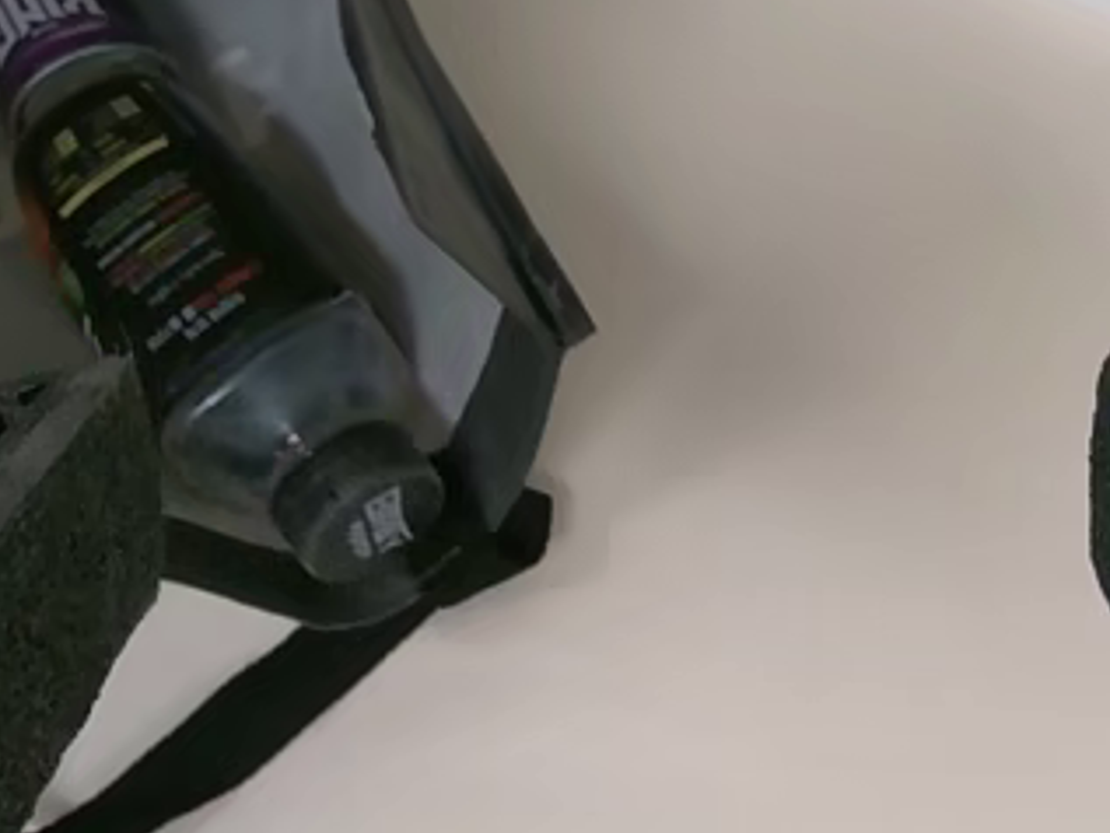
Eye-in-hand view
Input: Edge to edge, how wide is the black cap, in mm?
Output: Close to 40 mm.
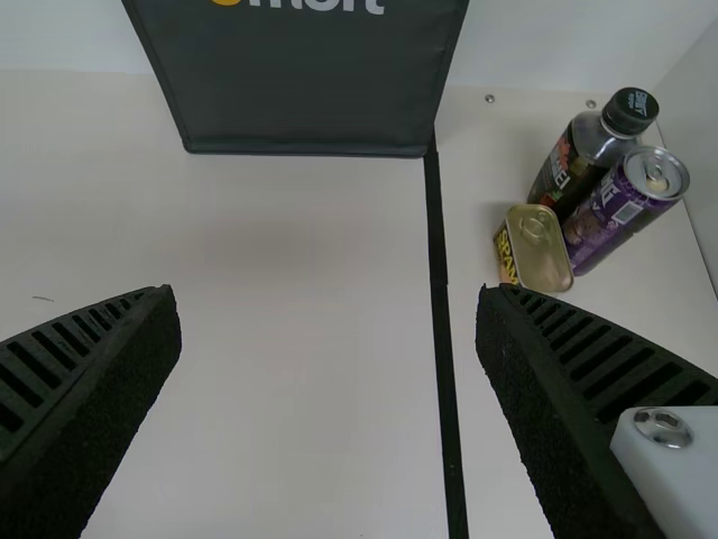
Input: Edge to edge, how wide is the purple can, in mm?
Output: Close to 53 mm.
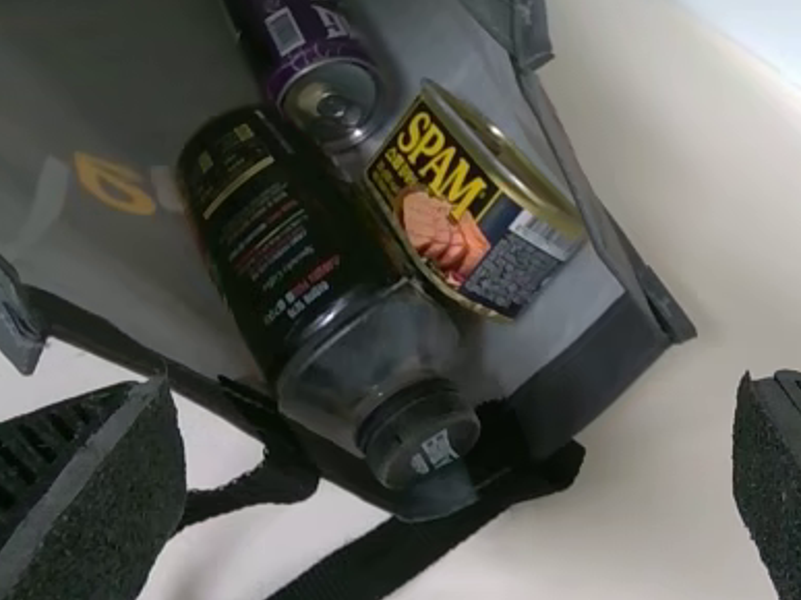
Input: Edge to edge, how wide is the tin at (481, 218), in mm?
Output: Close to 56 mm.
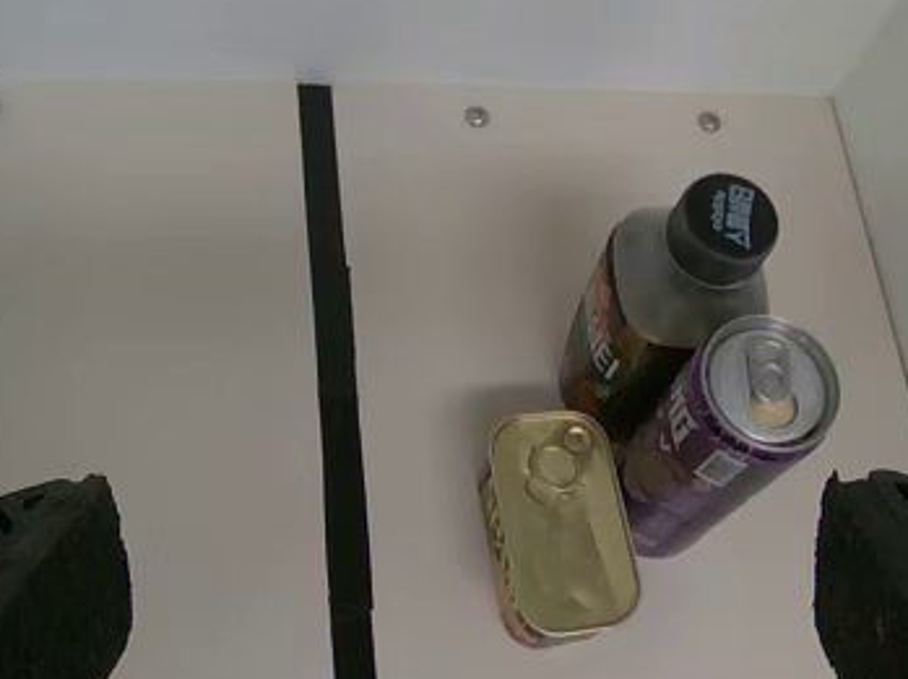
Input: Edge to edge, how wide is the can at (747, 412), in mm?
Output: Close to 51 mm.
